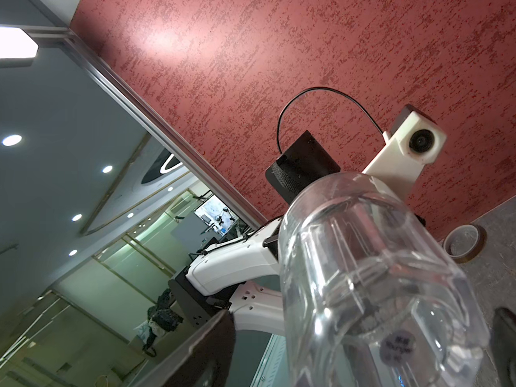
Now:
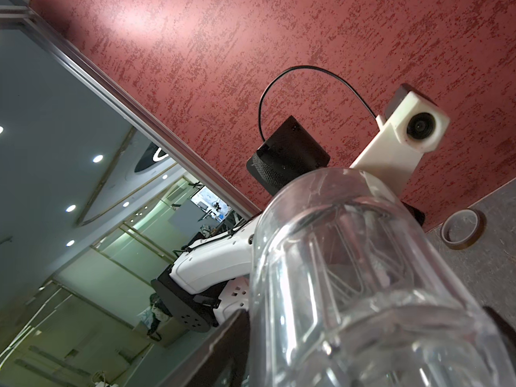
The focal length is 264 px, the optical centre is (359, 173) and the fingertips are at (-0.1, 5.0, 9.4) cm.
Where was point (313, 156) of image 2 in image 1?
[325, 167]
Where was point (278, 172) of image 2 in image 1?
[294, 180]
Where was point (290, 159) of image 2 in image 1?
[305, 169]
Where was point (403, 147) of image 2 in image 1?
[406, 159]
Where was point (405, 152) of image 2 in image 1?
[407, 164]
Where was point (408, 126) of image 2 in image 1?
[410, 140]
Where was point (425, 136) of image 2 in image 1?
[425, 150]
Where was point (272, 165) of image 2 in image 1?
[290, 173]
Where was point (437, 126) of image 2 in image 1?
[436, 141]
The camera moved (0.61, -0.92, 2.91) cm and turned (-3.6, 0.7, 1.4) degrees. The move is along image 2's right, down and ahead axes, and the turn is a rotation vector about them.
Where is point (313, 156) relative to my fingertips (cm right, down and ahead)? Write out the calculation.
In image 1: (325, 167)
Lens distortion: small
Without the rotation = (325, 167) rotated by (3.6, -0.7, -1.4) degrees = (321, 151)
Parallax in x = 321 − 313 = 8 px, too small to triangulate
Depth by eye ≈ 26.1 cm
Right of the camera = (x − centre x) × depth ÷ focal length = (313 − 359) × 26.1 ÷ 264 = -4.5 cm
Down from the camera = (y − centre y) × depth ÷ focal length = (156 − 173) × 26.1 ÷ 264 = -1.7 cm
From the fingertips = (right, down, depth) − fingertips = (-4.5, -1.7, 26.1) − (-0.1, 5.0, 9.4) = (-4.4, -6.7, 16.7) cm
Between the fingers? no
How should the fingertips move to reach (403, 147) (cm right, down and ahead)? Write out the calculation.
In image 1: (406, 159)
Lens distortion: small
Without the rotation = (406, 159) rotated by (3.6, -0.7, -1.4) degrees = (402, 141)
Parallax in y = 141 − 147 = -6 px, too small to triangulate
Depth by eye ≈ 19.5 cm
Right of the camera = (x − centre x) × depth ÷ focal length = (403 − 359) × 19.5 ÷ 264 = 3.2 cm
Down from the camera = (y − centre y) × depth ÷ focal length = (147 − 173) × 19.5 ÷ 264 = -1.9 cm
From the fingertips = (right, down, depth) − fingertips = (3.2, -1.9, 19.5) − (-0.1, 5.0, 9.4) = (3.3, -6.9, 10.1) cm
Between the fingers? no
